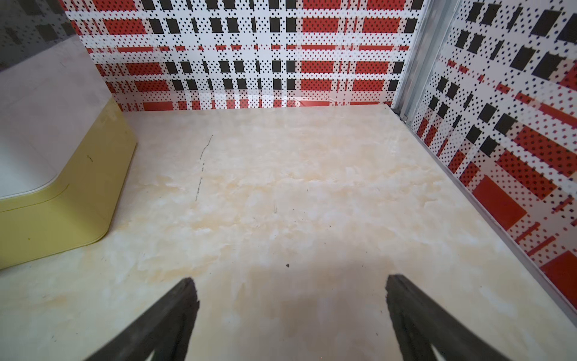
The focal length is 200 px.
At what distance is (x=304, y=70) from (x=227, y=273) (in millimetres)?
395

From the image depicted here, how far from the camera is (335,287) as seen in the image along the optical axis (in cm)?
18.4

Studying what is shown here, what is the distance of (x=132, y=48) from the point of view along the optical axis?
39.5 centimetres

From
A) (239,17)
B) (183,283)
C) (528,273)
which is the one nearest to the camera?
(183,283)

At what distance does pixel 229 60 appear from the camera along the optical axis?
16.46 inches

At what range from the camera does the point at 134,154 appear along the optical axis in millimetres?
321

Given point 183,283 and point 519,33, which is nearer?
point 183,283

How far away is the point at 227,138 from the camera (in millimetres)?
356

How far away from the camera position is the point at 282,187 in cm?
27.2

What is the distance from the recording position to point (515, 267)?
0.197m

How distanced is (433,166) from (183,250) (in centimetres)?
34.7

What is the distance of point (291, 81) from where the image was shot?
447 millimetres

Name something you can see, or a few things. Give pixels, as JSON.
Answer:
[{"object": "chest", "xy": [46, 140]}]

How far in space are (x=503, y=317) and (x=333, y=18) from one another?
1.474 ft

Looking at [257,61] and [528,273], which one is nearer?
[528,273]

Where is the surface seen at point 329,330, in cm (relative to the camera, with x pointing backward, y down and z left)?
(-16.1, 11.4, -3.1)

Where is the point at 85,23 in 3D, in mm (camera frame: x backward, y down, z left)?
(-365, -260, 371)

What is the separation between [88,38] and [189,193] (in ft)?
1.245
